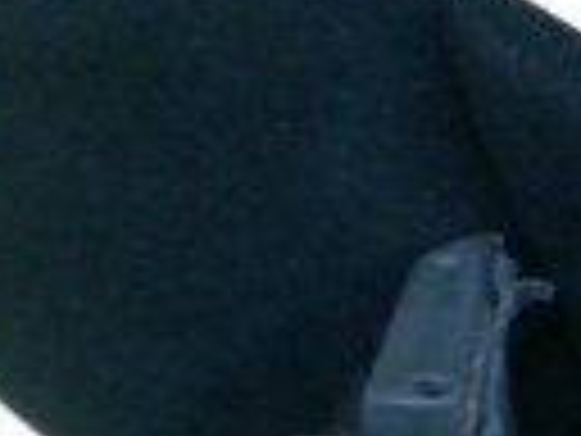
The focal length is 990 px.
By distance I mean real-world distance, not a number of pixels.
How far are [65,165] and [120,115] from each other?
0.051 ft

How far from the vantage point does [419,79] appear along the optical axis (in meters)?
0.096

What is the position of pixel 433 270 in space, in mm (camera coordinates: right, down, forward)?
(13, 5, 91)

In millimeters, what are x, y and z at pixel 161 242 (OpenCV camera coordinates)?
(-11, 2, 97)

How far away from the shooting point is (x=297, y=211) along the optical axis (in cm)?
9.6

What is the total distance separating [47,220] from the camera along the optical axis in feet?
0.363

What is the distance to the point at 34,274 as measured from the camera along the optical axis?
0.100m

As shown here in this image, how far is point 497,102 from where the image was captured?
0.091m

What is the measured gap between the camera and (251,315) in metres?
0.097

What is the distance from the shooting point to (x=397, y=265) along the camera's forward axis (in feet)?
0.315

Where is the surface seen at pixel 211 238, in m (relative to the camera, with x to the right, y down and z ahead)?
(-0.007, 0.002, 0.097)

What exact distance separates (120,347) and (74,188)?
0.025m

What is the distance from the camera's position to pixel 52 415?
0.332 feet

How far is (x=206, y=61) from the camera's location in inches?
3.89
